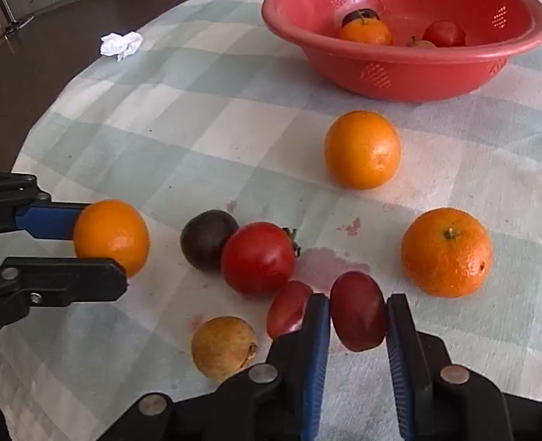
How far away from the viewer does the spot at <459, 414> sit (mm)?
The camera is 63 mm from the spot at <459, 414>.
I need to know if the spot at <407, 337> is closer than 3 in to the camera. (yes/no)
No.
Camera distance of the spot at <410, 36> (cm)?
Somewhere near 25.4 cm.
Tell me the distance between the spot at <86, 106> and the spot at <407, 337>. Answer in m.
I'd say 0.347 m.
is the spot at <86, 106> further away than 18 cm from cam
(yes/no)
Yes.
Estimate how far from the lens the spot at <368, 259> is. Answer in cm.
Close to 16.1 cm.
